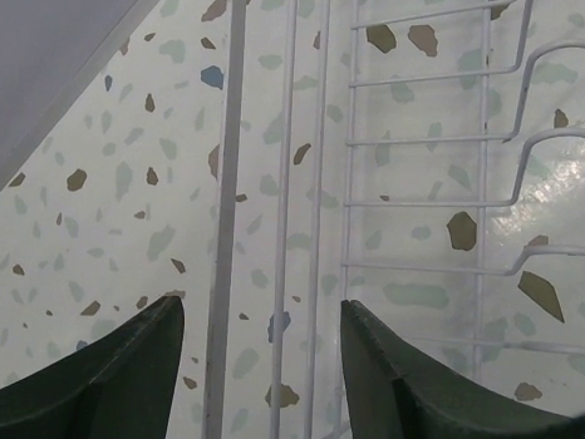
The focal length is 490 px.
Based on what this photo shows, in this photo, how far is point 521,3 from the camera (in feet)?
0.782

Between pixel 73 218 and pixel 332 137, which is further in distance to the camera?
pixel 73 218

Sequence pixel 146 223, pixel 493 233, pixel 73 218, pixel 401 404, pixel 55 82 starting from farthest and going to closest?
pixel 55 82
pixel 73 218
pixel 146 223
pixel 493 233
pixel 401 404

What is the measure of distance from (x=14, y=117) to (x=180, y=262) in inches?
7.45

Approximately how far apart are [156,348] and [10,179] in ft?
1.025

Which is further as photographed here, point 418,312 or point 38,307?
point 38,307

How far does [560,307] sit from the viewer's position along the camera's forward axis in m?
0.220

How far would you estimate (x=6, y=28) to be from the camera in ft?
1.027

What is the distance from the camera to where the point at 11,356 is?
34.8 centimetres

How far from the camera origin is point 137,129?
32.1 cm

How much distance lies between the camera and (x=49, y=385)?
3.19 inches

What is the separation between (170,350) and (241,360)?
0.506 feet

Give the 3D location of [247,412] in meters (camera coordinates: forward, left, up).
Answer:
(0.274, 0.025, -0.109)

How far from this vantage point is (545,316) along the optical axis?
0.222 metres

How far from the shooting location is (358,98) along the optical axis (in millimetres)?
266

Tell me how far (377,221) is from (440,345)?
0.069 m

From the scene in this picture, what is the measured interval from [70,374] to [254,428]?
0.206m

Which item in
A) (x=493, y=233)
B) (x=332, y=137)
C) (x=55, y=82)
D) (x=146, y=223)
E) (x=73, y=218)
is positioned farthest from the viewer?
(x=55, y=82)

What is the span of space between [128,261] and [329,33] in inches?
7.36

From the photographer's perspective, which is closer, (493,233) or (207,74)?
(493,233)

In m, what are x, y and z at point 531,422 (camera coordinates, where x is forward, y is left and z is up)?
(0.063, -0.031, -0.026)

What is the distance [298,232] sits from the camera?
0.273 m

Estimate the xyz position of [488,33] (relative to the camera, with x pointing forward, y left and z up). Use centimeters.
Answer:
(24.3, -9.7, 9.2)
